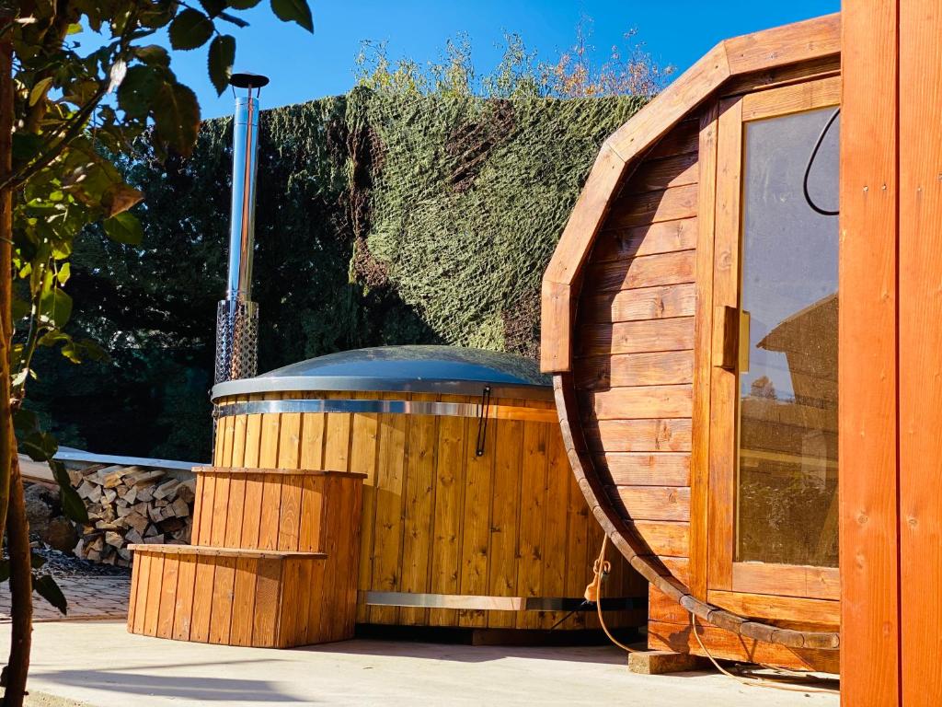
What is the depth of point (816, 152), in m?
3.727
